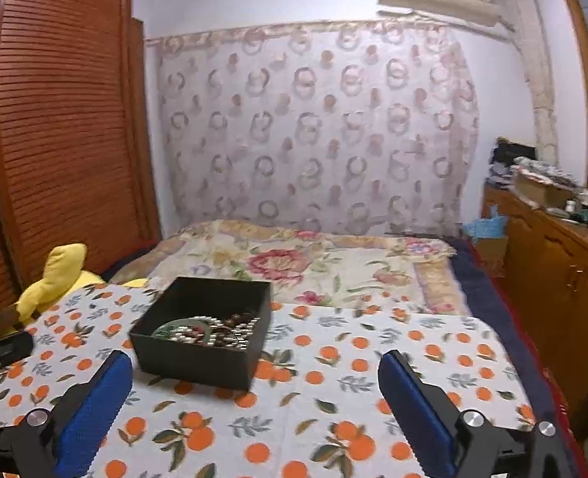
Query: Tell me the distance between the camera and pixel [355, 264].
Result: That's 1211 mm.
Query: depth from camera for the orange-print cloth seen at [306, 454]
Result: Maybe 204 mm.
Query: Can you tell how far the yellow plush toy seen at [59, 277] is from the camera?
Result: Looks like 539 mm.
